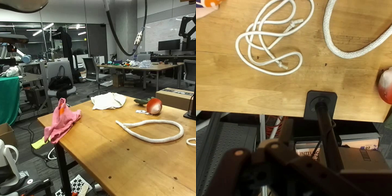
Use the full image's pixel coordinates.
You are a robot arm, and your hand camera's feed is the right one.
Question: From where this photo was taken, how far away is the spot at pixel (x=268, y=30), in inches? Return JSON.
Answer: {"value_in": 16.7}

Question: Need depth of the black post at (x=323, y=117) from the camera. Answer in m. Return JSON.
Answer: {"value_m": 0.445}

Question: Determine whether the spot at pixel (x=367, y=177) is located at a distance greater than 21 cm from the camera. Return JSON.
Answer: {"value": false}

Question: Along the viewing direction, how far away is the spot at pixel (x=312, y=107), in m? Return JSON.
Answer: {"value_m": 0.503}

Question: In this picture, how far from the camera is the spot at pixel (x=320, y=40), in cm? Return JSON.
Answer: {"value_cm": 43.3}

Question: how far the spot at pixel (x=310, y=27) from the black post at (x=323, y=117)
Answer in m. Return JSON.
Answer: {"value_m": 0.197}

